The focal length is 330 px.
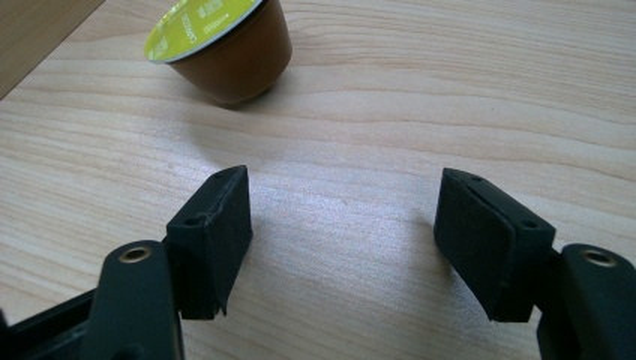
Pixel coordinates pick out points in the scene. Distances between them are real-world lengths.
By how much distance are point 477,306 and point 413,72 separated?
96mm

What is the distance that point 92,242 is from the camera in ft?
0.34

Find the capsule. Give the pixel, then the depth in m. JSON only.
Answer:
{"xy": [225, 45], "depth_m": 0.096}

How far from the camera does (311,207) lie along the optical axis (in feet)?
0.36

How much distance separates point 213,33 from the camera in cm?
9.2

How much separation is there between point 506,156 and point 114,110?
0.15 m

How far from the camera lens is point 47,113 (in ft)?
0.42

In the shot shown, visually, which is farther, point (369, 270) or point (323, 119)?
point (323, 119)

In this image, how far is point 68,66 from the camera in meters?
0.14

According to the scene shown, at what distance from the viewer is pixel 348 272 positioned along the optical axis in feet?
0.33

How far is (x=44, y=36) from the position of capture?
0.14 m

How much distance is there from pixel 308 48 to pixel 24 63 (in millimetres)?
121

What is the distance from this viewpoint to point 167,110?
0.13m

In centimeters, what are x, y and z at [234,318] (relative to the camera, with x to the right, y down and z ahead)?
(-2.4, 4.0, 9.3)

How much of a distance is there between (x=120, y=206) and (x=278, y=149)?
0.06m

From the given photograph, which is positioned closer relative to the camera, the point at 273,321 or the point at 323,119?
the point at 273,321

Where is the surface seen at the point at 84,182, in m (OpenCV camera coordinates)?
(-0.082, 0.001, 0.114)
